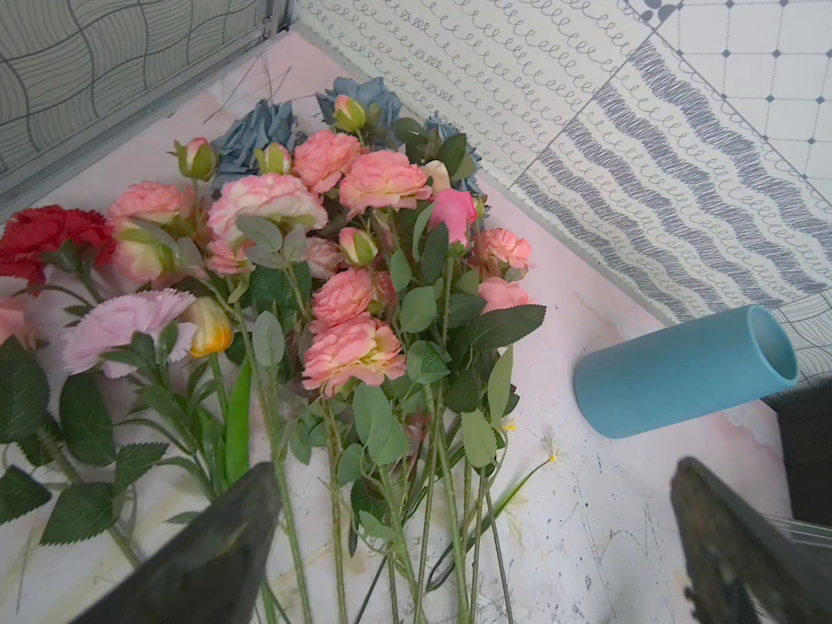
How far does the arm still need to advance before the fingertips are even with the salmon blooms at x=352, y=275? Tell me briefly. Still 22.4 centimeters.
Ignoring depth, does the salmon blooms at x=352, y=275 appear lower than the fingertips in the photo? No.
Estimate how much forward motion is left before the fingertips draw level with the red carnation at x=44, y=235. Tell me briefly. 17.7 centimeters ahead.
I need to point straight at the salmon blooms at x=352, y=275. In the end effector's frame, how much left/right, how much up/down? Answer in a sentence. Move the gripper 10.0 centimeters to the left and 7.3 centimeters down.
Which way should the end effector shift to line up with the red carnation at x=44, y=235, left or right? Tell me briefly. Left!
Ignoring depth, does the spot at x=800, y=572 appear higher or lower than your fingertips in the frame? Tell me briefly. The spot at x=800, y=572 is lower in the frame.
